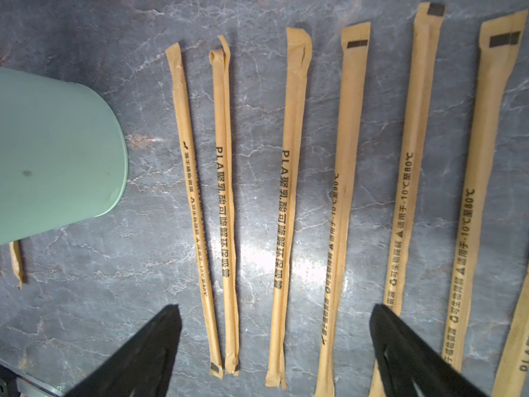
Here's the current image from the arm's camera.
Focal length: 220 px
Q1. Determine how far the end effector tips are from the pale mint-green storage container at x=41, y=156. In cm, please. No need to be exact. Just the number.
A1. 15

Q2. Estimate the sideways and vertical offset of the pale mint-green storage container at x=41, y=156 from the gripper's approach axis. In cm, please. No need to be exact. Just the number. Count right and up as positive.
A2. [-13, 5]

